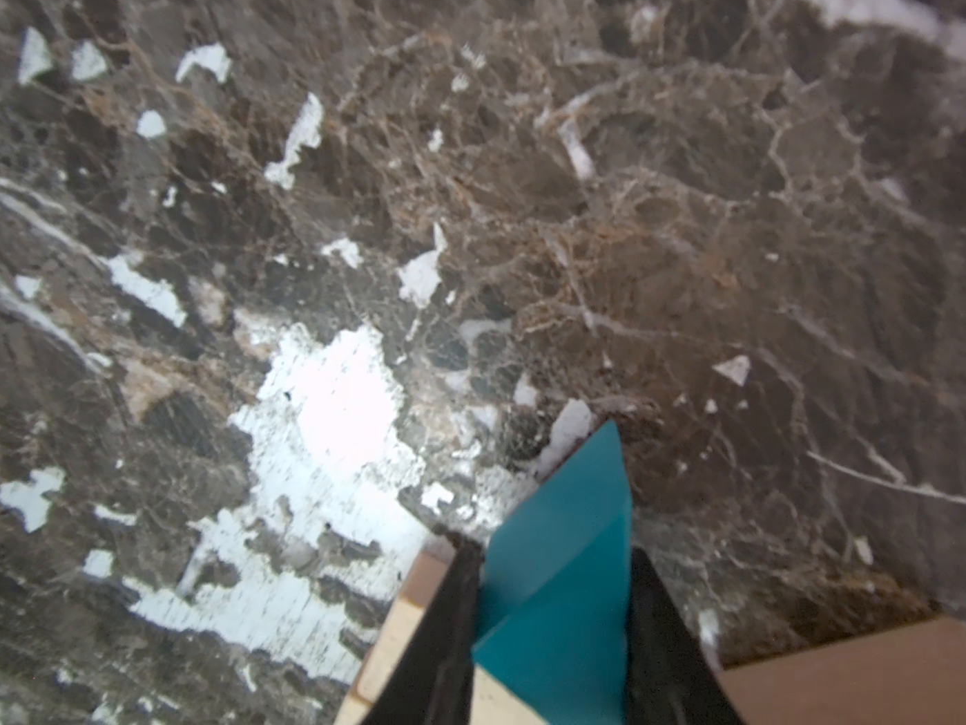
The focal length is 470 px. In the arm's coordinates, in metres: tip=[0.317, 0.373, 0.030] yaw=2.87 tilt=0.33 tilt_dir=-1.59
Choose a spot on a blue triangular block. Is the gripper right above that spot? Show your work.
Blue triangular block: pixel (563, 526)
Spot straight below the gripper: (550, 577)
Offset right in the picture ~ 0.002 m
Offset up in the picture ~ 0.012 m
Picture right, in the arm's axes = (cos(yaw), sin(yaw)) = (cos(2.87), sin(2.87)) = (-0.963, 0.268)
Picture up, in the arm's axes = (-sin(yaw), cos(yaw)) = (-0.268, -0.963)
Move = offset right * picture right + offset up * picture up = 0.002 * (-0.963, 0.268) + 0.012 * (-0.268, -0.963) = (-0.005, -0.011) m
Target = tip + move = (0.317, 0.373) + (-0.005, -0.011) = (0.312, 0.362) m
Distance to move = sqrt((-0.005)**2 + (-0.011)**2) = 0.012 m
Lined up (within 0.02 m)? 0.012 < 0.02, so yes
